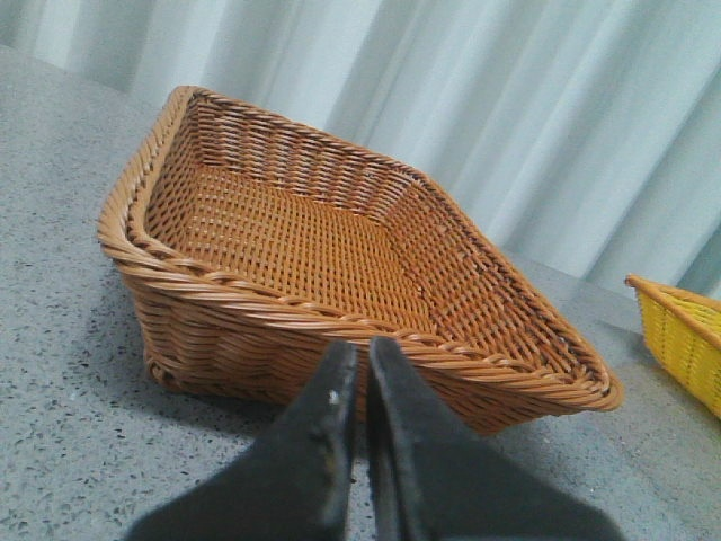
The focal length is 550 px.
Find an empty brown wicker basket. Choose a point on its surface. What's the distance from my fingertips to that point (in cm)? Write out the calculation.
Where the fingertips would meet: at (359, 406), depth ≈ 11.6 cm
Empty brown wicker basket: at (338, 241), depth ≈ 42.7 cm
Ahead = object depth − fingertip depth = 42.7 − 11.6 = 31.1 cm
Right of the fingertips ≈ -1.7 cm
Down from the fingertips ≈ -3.8 cm
Distance = √(ahead² + right² + down²) = √(31.1² + (-1.7)² + (-3.8)²) = 31.4 cm
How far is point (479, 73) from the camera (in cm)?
67.0
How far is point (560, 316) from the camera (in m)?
0.317
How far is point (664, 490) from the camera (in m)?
0.331
